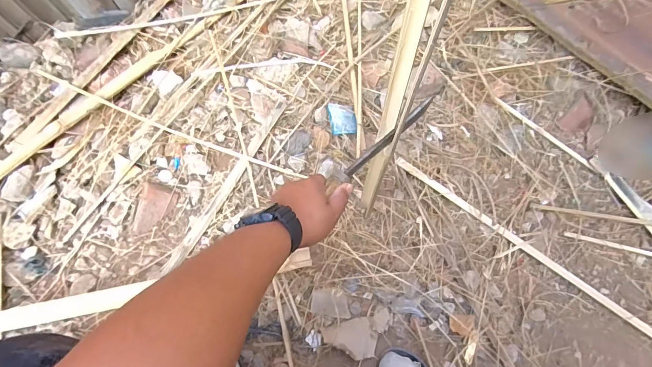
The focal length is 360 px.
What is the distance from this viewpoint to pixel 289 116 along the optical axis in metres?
0.739

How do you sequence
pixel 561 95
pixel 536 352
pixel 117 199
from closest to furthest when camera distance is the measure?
pixel 536 352
pixel 117 199
pixel 561 95

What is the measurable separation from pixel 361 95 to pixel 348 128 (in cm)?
7.6

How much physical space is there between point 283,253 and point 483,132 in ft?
1.832

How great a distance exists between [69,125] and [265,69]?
1.345 feet

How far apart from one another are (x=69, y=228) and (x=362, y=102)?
63.1 centimetres

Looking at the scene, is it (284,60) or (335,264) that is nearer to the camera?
(335,264)

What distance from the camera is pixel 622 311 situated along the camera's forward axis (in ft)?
2.026

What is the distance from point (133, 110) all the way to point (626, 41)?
3.301 ft

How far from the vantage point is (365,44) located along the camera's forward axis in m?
0.775

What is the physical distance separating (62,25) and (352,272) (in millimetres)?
809

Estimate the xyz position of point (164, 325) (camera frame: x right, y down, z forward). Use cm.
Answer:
(-11.0, 9.7, 24.3)

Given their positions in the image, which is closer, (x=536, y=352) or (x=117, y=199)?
(x=536, y=352)

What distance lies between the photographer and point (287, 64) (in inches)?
30.53

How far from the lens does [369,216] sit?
70.5 centimetres

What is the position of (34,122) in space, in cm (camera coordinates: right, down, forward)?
(-59.1, -12.4, 72.2)

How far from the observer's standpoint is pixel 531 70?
0.767m

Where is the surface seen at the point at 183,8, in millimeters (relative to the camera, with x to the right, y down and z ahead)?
(-323, -397, 808)

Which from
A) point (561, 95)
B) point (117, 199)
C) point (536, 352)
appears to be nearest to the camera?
point (536, 352)

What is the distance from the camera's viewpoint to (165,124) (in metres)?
0.734

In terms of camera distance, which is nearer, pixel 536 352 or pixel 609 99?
pixel 536 352

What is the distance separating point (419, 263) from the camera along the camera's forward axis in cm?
66.1

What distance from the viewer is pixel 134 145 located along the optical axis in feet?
2.345
